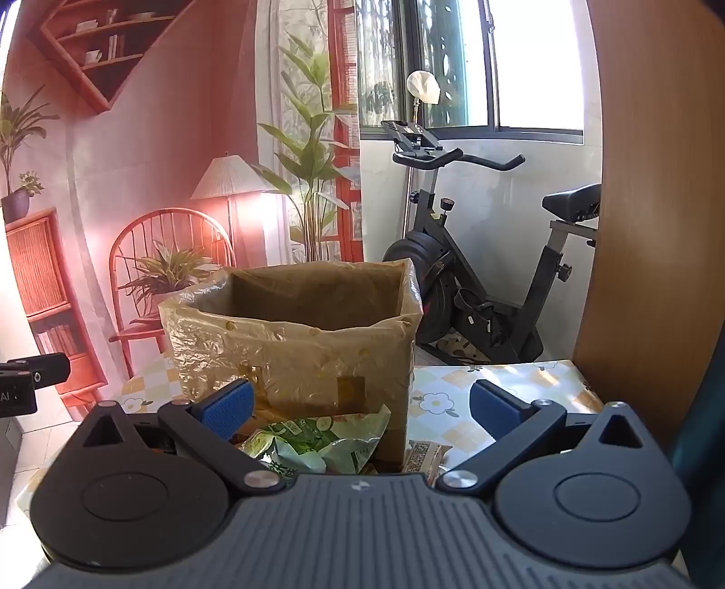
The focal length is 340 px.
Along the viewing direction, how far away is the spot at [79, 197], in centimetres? 65.6
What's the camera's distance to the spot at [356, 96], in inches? 41.0
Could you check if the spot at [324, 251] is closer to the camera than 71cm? nope
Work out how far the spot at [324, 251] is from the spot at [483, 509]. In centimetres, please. 116.3
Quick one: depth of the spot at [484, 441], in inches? 16.7
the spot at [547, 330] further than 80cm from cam yep
